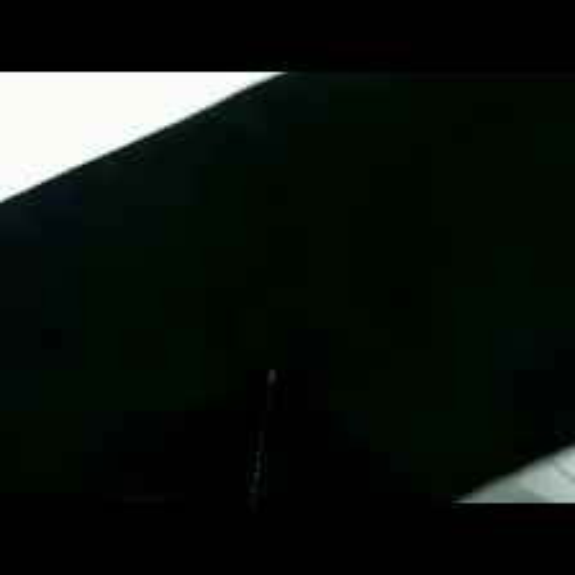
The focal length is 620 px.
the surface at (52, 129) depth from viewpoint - 202 millimetres
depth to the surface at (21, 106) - 198 millimetres
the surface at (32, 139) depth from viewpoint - 198 millimetres
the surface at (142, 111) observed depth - 219 millimetres
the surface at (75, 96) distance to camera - 206 millimetres
